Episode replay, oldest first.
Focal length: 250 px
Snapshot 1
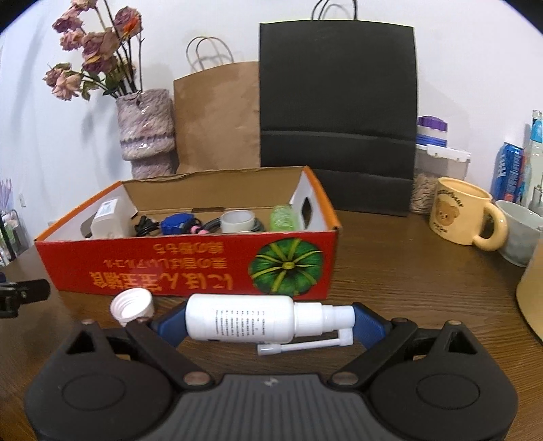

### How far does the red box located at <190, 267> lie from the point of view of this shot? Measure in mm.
202

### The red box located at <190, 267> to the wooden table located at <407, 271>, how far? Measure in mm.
224

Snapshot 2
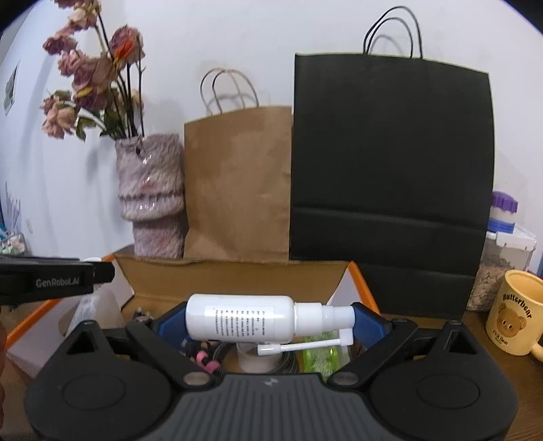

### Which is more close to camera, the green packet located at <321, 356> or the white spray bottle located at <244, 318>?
white spray bottle

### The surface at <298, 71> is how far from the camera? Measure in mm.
252

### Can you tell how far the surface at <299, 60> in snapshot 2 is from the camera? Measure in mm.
247

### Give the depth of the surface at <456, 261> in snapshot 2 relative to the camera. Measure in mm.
251

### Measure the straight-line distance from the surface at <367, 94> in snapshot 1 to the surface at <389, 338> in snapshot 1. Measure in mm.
365

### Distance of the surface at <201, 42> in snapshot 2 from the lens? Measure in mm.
363

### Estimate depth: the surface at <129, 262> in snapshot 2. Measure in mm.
317

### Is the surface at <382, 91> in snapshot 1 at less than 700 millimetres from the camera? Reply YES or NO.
YES

